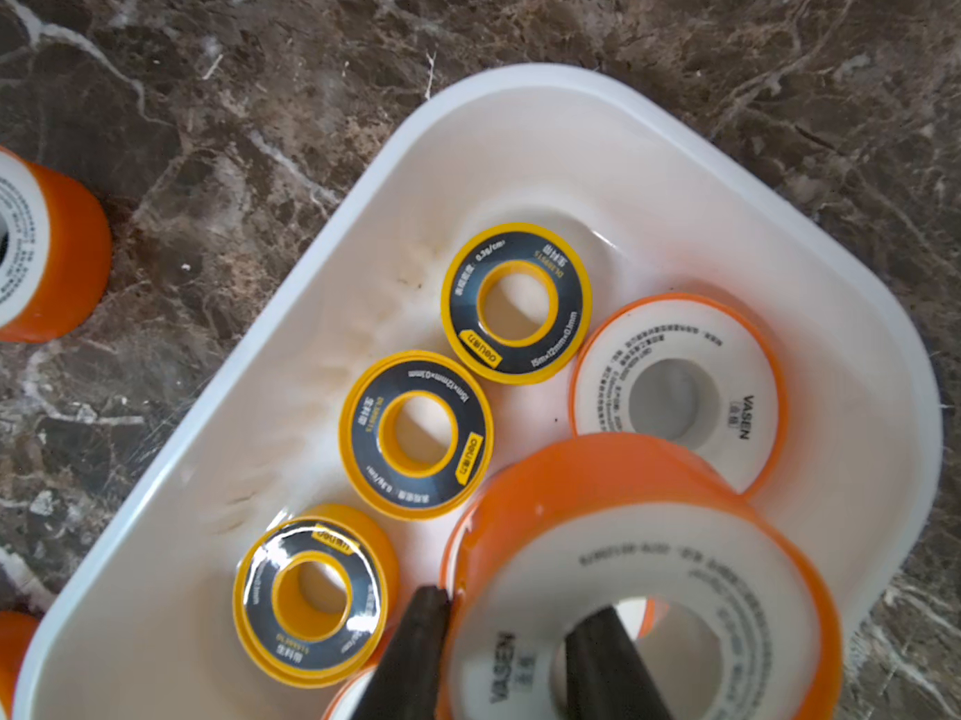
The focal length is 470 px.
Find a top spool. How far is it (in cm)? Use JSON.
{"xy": [513, 354], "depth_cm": 16.6}
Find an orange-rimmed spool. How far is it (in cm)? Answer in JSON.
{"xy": [610, 519], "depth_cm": 7.6}
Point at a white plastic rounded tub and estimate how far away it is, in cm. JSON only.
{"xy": [540, 143], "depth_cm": 14.8}
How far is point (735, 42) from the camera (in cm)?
18.8
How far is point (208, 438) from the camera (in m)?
0.131
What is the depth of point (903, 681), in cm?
17.5
